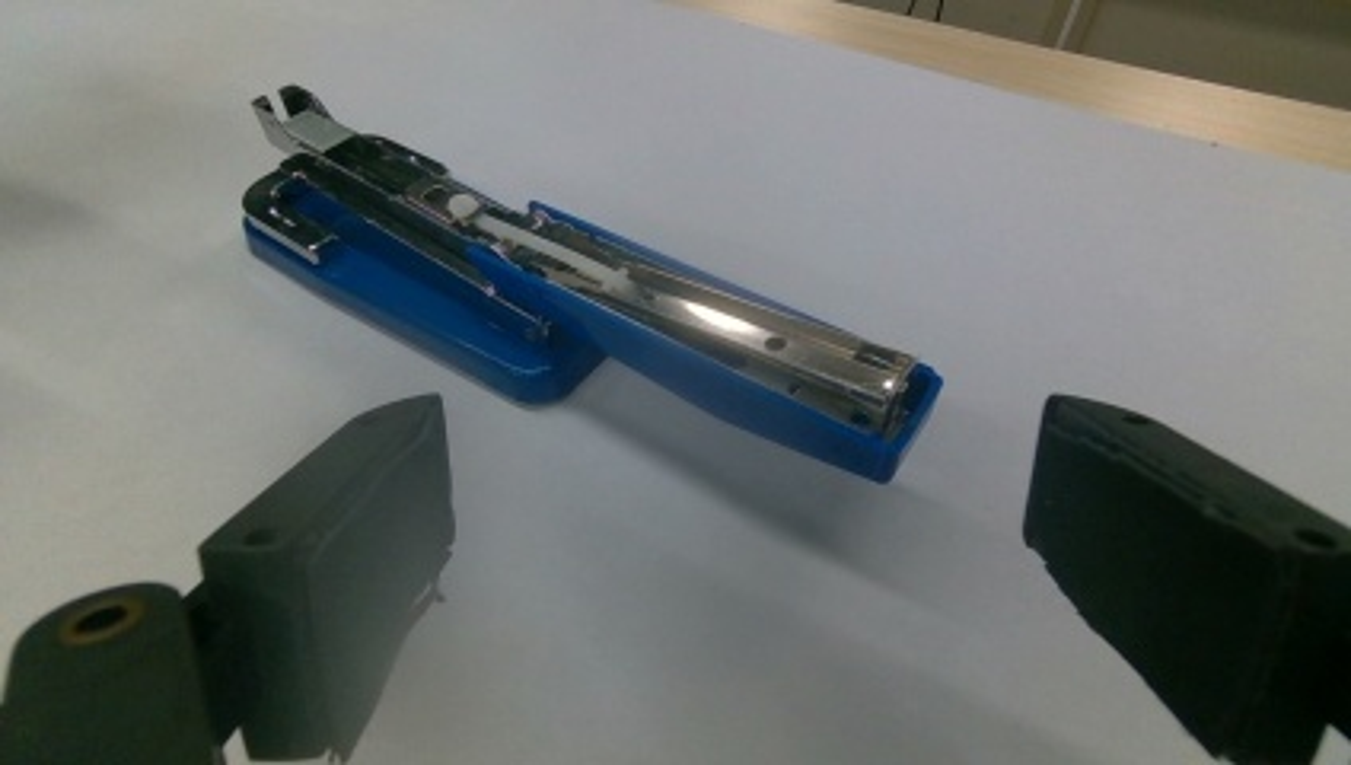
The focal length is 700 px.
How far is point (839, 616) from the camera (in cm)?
14.1
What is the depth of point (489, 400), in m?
0.18
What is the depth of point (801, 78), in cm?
29.0
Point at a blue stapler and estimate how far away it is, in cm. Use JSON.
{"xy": [524, 294], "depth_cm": 17.0}
